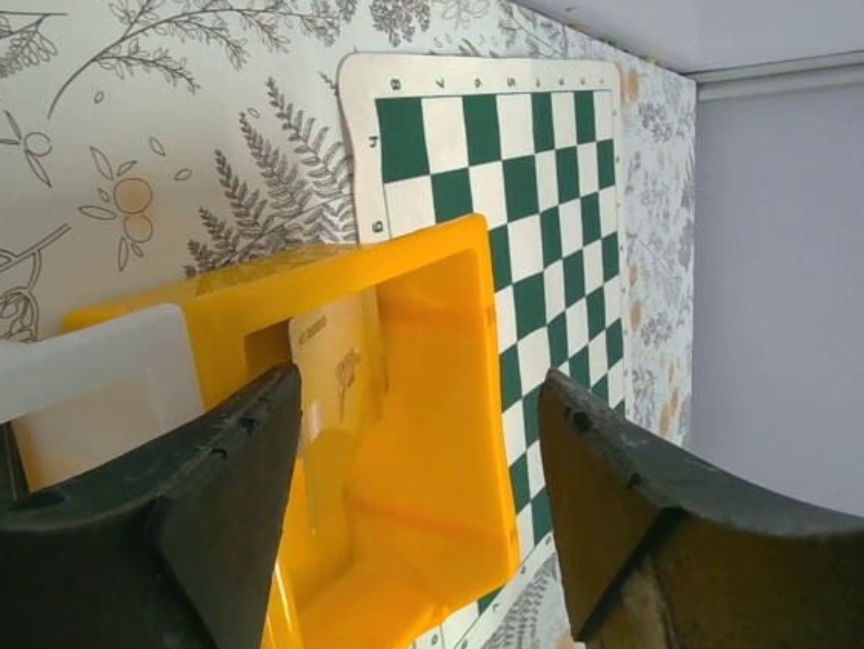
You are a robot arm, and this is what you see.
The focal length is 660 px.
The orange bin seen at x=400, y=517 sits 267 mm from the camera.
To be in line with the orange bin, the fingertips should slide 8 mm to the left.
